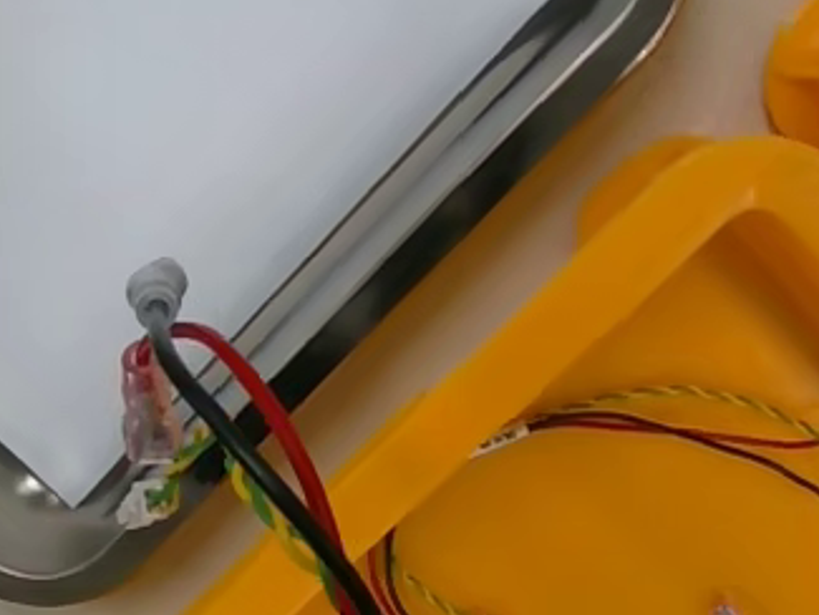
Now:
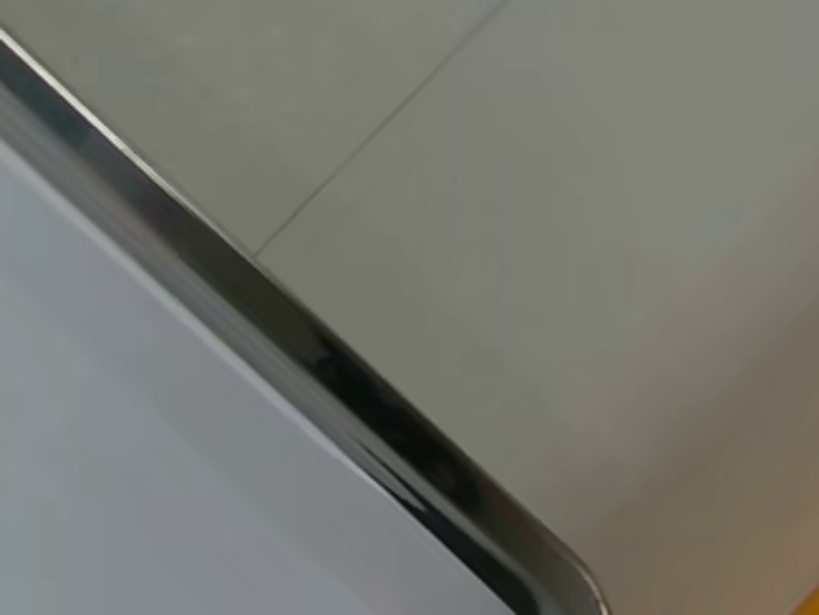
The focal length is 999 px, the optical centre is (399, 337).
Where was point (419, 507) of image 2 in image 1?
out of view
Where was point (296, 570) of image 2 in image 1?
out of view
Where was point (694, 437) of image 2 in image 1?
out of view
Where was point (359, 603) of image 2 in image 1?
out of view
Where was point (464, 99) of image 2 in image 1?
out of view
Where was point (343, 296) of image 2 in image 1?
out of view
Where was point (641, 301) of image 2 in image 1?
out of view
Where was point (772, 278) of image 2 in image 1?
out of view
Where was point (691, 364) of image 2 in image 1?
out of view
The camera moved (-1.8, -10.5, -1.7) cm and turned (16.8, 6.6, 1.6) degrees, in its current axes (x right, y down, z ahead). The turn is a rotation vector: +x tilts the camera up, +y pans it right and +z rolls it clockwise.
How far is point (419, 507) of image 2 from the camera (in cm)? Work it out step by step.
Same point in image 1: out of view, so can't triangulate
Estimated depth ≈ 27.4 cm
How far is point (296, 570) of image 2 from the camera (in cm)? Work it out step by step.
Same point in image 1: out of view, so can't triangulate
Estimated depth ≈ 27.5 cm
